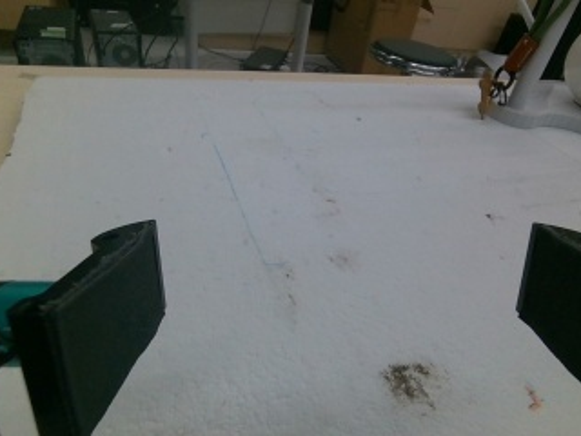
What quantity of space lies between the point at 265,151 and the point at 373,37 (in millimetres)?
2108

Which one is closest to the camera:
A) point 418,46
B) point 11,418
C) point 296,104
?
point 11,418

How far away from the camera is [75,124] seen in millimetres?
295

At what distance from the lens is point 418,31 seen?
8.512ft

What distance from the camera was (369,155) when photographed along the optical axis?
0.321 metres

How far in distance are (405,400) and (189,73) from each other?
39.2 cm

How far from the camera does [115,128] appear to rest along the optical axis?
29.9 centimetres

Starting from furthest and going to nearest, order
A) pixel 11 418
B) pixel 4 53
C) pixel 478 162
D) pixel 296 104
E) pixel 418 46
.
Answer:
pixel 4 53
pixel 418 46
pixel 296 104
pixel 478 162
pixel 11 418

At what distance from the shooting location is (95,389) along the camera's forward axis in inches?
2.63

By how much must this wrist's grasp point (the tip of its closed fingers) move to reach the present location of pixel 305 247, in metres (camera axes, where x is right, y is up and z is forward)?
(-0.004, -0.010, 0.111)

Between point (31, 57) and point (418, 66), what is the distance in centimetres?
122.3

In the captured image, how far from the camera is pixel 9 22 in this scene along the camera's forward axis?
75.57 inches

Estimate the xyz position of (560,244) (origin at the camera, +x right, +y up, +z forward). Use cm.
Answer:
(5.8, -0.6, 8.2)

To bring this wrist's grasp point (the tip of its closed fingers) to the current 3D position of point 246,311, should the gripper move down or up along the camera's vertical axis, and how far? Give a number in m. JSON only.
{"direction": "down", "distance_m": 0.036}

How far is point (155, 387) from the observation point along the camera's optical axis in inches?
5.99

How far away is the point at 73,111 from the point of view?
309 mm

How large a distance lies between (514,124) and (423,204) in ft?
0.735

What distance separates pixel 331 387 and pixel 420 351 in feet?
0.158

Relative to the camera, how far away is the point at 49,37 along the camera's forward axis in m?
1.255

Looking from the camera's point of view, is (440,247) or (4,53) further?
(4,53)

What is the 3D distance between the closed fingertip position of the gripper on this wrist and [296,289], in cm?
9.1

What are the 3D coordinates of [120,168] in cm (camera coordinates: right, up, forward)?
(-11.1, 3.3, 26.0)

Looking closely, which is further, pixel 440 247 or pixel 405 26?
pixel 405 26

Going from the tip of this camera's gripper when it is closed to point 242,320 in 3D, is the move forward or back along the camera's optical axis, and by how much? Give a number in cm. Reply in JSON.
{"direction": "forward", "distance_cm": 6.7}

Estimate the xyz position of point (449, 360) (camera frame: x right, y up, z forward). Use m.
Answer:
(0.073, -0.065, 0.178)

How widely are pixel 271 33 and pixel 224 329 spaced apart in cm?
208.4

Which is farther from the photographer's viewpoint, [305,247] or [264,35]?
[264,35]
